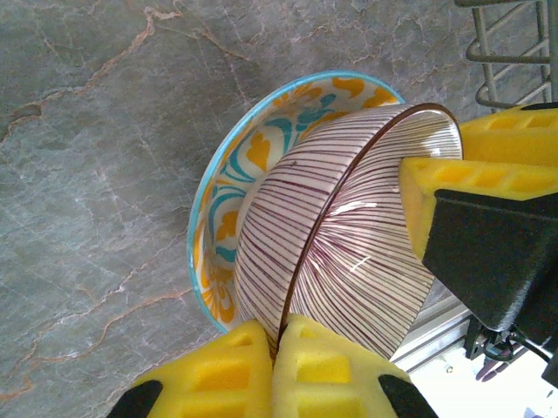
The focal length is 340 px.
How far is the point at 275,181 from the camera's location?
4.01 inches

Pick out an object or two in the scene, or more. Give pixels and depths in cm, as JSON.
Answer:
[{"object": "blue-rimmed bowl", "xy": [231, 182], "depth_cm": 13.1}, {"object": "striped bowl", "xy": [349, 235], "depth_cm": 15.9}]

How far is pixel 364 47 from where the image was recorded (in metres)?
0.186

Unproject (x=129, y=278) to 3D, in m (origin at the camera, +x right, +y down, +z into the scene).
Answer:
(-0.071, 0.033, 0.167)

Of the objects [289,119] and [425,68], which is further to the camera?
[425,68]

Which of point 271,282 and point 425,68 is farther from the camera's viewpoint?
point 425,68

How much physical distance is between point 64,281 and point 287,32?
0.505ft

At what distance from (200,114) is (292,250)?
9.8cm

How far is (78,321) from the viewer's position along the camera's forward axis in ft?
0.531

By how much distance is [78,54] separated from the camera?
0.411 ft

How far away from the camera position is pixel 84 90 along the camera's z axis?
5.13 inches

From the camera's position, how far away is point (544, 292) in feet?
0.343

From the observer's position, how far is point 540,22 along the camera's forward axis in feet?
0.834

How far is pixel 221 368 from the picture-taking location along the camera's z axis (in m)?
0.072

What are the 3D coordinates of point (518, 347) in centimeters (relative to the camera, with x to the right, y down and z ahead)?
(32.0, 18.2, 44.6)

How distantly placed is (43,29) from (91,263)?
0.095m

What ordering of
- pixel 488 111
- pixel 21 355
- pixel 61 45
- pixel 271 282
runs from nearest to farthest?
1. pixel 271 282
2. pixel 61 45
3. pixel 21 355
4. pixel 488 111

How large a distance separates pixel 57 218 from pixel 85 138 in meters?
0.036
